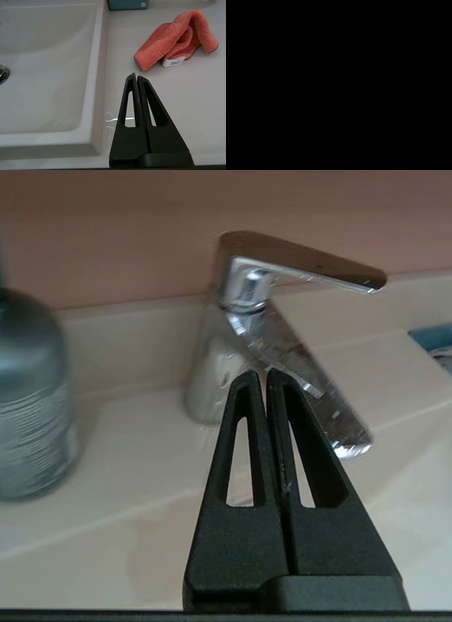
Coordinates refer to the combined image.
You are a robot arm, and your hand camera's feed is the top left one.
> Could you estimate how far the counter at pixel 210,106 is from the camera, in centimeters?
Its depth is about 25.5 centimeters.
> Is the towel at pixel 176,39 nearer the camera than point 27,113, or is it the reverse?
The towel at pixel 176,39 sits closer.
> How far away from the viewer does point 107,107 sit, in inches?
Close to 11.1 inches.
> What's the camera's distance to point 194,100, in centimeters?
About 26.6 centimeters.
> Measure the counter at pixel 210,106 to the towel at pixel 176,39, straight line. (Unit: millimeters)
Somewhere around 136 millimeters.
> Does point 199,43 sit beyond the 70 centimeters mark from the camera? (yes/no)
No
